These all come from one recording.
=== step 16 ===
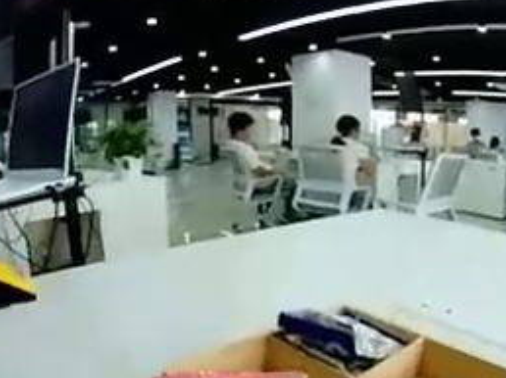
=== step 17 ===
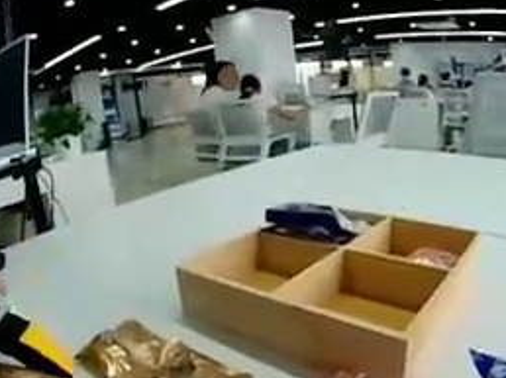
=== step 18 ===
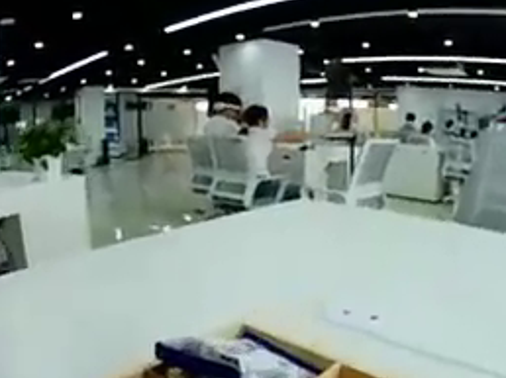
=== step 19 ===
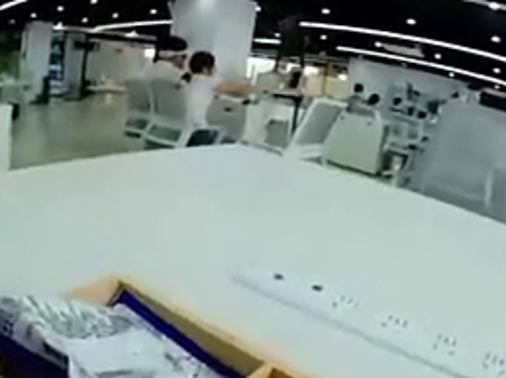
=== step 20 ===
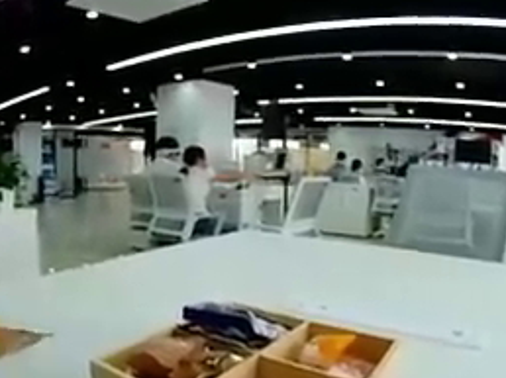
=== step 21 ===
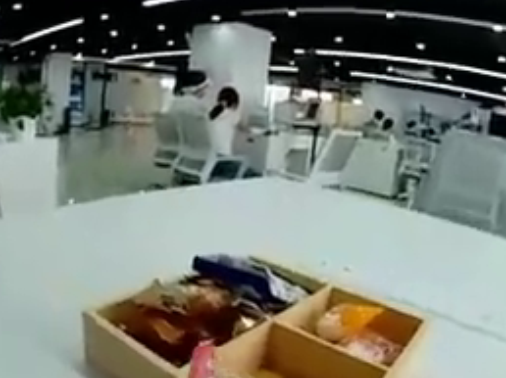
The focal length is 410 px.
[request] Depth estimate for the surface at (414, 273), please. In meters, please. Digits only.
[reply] 0.57
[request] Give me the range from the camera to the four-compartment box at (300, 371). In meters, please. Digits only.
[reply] 0.28
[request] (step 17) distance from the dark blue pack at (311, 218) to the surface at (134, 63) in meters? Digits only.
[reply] 5.63
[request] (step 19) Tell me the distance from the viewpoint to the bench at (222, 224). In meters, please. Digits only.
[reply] 0.45
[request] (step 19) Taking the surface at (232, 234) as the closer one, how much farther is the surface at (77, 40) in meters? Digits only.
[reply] 4.33
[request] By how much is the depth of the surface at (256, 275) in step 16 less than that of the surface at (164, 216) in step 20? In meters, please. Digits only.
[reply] 2.84
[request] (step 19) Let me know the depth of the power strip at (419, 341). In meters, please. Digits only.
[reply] 0.27
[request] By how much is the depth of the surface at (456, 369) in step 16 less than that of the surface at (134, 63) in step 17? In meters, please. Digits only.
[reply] 5.15
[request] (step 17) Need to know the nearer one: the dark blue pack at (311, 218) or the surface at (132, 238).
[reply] dark blue pack at (311, 218)
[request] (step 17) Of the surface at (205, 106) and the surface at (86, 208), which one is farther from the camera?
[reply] surface at (205, 106)
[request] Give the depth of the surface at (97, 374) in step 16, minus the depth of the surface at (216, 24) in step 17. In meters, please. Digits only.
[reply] -5.01
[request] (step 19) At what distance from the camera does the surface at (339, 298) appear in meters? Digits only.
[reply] 0.32
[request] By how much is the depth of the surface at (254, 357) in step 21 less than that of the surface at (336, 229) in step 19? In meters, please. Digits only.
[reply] 0.21
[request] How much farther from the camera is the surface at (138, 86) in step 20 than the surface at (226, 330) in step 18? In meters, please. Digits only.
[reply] 5.17
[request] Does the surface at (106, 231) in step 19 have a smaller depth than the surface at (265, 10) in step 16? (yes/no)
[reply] yes
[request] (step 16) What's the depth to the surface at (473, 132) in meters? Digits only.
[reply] 4.97
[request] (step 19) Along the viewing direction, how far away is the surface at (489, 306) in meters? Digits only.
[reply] 0.34
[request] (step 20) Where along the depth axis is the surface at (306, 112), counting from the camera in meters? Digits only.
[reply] 5.61
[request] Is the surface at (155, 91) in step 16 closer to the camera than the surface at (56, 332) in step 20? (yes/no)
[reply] no
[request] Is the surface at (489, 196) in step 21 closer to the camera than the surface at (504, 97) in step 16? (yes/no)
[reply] yes
